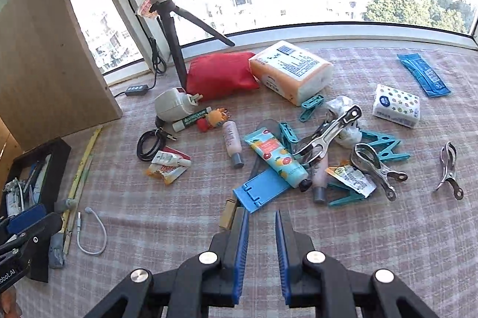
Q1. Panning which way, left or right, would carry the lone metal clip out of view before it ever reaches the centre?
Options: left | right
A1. left

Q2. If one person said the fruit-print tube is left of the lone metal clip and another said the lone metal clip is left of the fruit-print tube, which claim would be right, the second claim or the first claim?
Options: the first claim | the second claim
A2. the first claim

